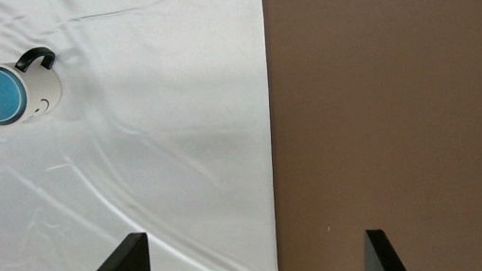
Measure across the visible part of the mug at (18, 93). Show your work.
Physical size ~ 8.2 cm
Endpoints: (9, 64), (26, 119)
Size in the image = sqrt((26 - 9)**2 + (119 - 64)**2) = 58 px
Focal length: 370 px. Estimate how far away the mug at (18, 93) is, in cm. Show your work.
Depth = focal length * physical size / size in the image = 370 * 8.2 / 58 = 52.3 cm
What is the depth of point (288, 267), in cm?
65.7
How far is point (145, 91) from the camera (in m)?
0.60
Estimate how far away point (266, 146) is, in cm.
61.0
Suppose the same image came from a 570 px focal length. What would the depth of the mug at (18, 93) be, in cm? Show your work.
Depth = focal length * physical size / size in the image = 570 * 8.2 / 58 = 80.6 cm
